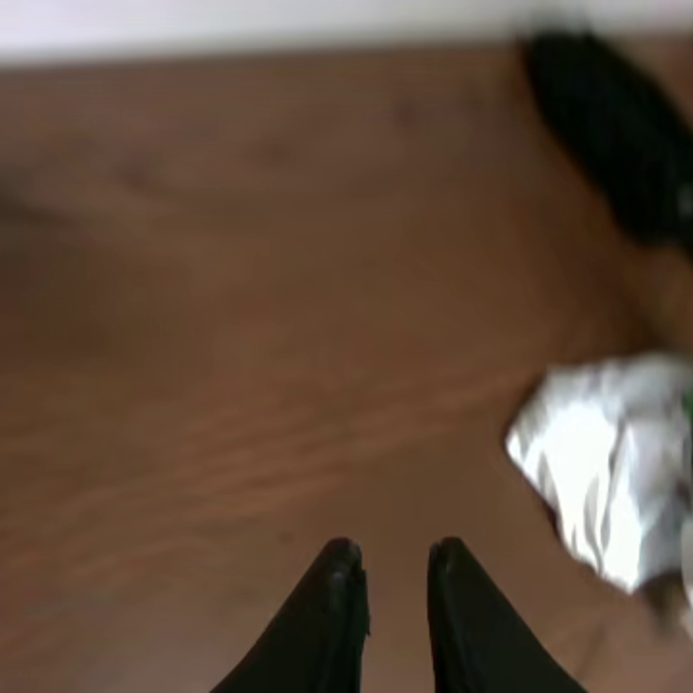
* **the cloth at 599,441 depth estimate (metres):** 0.497
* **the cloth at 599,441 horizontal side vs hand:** right
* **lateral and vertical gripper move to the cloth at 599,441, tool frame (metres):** 0.161 to the right; 0.214 down
